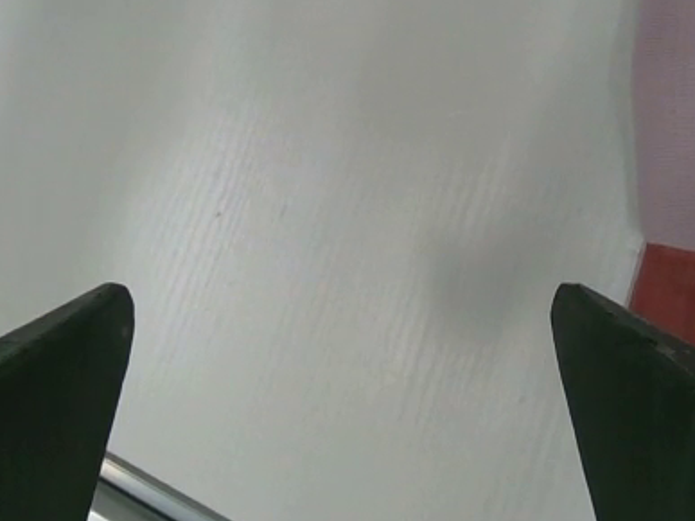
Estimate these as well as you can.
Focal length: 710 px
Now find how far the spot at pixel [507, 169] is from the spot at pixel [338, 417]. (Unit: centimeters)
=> 12.6
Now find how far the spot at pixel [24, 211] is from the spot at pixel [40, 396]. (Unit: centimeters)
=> 27.7
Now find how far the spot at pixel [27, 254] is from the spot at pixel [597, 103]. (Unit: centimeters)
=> 27.8
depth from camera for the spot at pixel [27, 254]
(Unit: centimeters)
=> 35.5
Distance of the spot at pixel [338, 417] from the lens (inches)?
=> 12.0
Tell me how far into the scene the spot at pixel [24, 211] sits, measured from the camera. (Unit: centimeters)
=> 35.5
